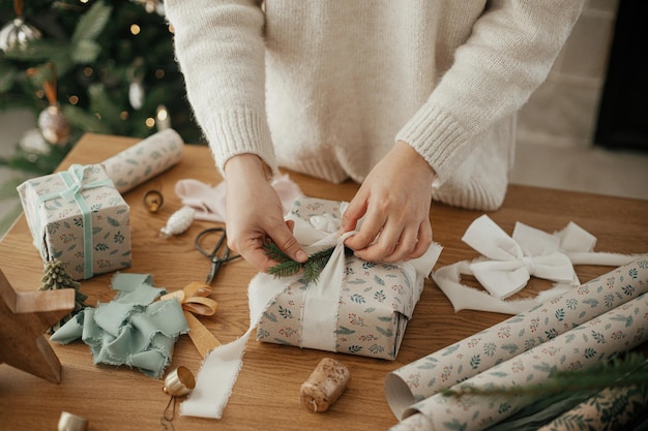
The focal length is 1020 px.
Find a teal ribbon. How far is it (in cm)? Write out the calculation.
Location: (86, 216)
Edge pixels: (72, 164), (84, 278)
Size in pixels = sqrt((84 - 72)^2 + (278 - 164)^2) = 115 px
Physical size: about 13.5 cm
Distance = focal length * physical size / size in pixels = 1020 * 13.5 / 115 = 119.7 cm
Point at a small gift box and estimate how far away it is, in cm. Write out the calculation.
Location: (344, 293)
Edge pixels: (265, 278), (412, 311)
Size in pixels = sqrt((412 - 265)^2 + (311 - 278)^2) = 151 px
Physical size: about 16.1 cm
Distance = focal length * physical size / size in pixels = 1020 * 16.1 / 151 = 108.8 cm
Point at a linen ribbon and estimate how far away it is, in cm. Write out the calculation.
Location: (267, 294)
Edge pixels: (180, 411), (435, 244)
Size in pixels = sqrt((435 - 180)^2 + (411 - 244)^2) = 305 px
Physical size: about 32.6 cm
Distance = focal length * physical size / size in pixels = 1020 * 32.6 / 305 = 109.0 cm
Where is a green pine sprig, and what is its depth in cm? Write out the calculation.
Location: (299, 267)
Edge pixels: (267, 255), (351, 253)
Size in pixels = sqrt((351 - 267)^2 + (255 - 253)^2) = 84 px
Physical size: about 9.1 cm
Distance = focal length * physical size / size in pixels = 1020 * 9.1 / 84 = 110.5 cm
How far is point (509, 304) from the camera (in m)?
1.180
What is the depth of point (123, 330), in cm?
109.8
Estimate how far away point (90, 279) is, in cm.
120.7
